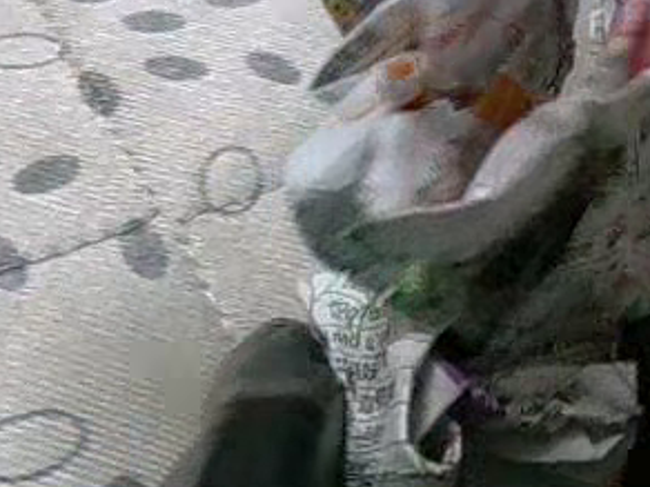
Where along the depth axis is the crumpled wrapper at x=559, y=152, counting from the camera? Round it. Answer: 3 inches
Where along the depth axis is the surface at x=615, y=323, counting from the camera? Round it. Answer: 4 inches
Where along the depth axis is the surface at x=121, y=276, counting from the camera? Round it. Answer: 4 inches
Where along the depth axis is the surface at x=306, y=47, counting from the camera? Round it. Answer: 5 inches
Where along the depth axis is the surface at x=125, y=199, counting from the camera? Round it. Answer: 4 inches
